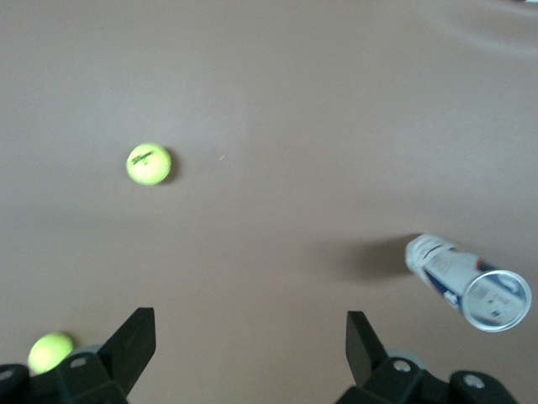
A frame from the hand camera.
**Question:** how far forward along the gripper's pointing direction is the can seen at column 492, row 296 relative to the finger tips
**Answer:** Approx. 246 millimetres

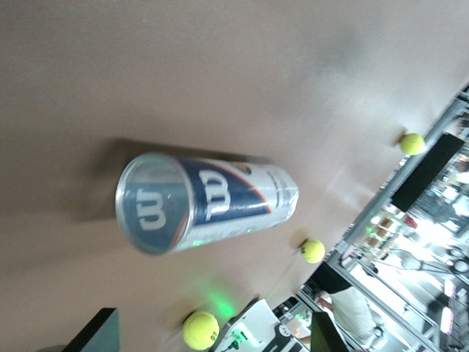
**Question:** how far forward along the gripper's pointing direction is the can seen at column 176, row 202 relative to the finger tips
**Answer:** Approx. 79 millimetres

